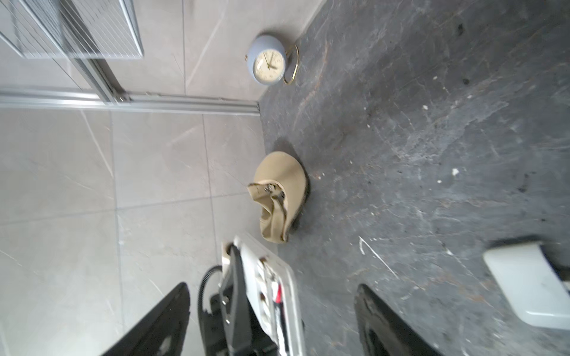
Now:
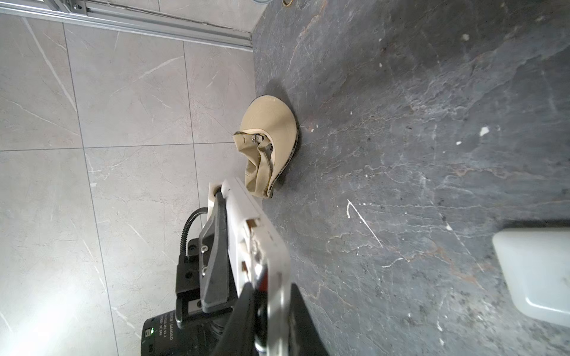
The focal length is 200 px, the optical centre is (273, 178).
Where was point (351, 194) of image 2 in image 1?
[362, 231]
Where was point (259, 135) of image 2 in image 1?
[271, 185]
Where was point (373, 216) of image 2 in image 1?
[384, 250]
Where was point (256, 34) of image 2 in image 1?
[262, 103]
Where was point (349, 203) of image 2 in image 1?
[361, 240]
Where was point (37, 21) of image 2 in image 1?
[91, 112]
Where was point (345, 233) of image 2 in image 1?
[362, 270]
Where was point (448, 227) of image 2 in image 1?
[448, 252]
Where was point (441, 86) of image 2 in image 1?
[417, 140]
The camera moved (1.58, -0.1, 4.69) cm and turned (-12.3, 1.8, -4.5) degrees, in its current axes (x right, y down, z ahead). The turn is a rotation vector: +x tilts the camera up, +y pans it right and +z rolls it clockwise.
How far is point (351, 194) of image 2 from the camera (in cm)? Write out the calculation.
Match in image 1: (362, 231)
Lens distortion: small
With the camera's turn undone = (362, 231) rotated by (12.3, -1.8, 4.5) degrees = (349, 193)
Shift in x = 349 - 351 = -2 px, too small to triangulate
Estimated depth ≈ 27.3 cm
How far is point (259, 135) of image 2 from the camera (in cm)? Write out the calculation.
Match in image 1: (271, 185)
Lens distortion: small
With the camera's turn undone = (271, 185) rotated by (12.3, -1.8, 4.5) degrees = (266, 141)
Shift in x = 266 - 259 = 7 px, too small to triangulate
Estimated depth ≈ 49.3 cm
